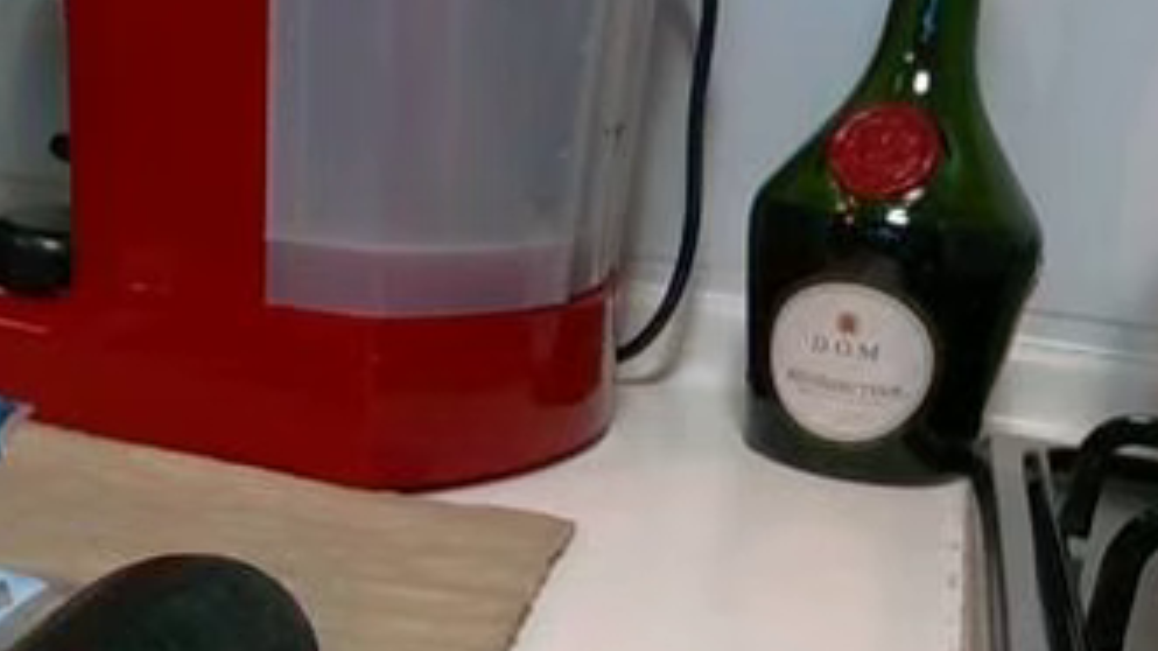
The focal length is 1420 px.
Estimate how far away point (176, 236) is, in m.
0.394
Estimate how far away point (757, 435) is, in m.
0.495
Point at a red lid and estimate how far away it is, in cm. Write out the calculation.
Pixel: (883, 152)
Edges: (830, 168), (940, 132)
Size in the image = sqrt((940 - 830)**2 + (168 - 132)**2) = 116 px
True size ~ 3.6 cm
Distance = focal length * true size / size in the image = 1420 * 3.6 / 116 = 44.1 cm
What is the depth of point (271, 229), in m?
0.388
